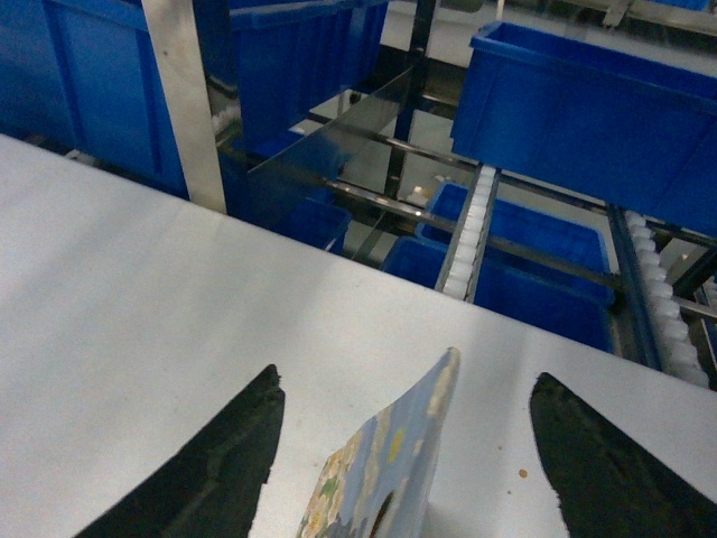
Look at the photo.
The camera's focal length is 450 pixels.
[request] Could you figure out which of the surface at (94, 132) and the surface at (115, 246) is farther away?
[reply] the surface at (94, 132)
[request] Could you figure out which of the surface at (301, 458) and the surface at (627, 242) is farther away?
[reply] the surface at (627, 242)
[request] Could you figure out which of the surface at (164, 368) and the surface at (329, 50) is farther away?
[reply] the surface at (329, 50)
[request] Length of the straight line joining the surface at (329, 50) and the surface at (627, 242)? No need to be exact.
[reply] 529 mm
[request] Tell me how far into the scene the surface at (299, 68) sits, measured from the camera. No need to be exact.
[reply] 621 mm
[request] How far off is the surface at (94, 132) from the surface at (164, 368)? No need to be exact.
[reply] 323 mm
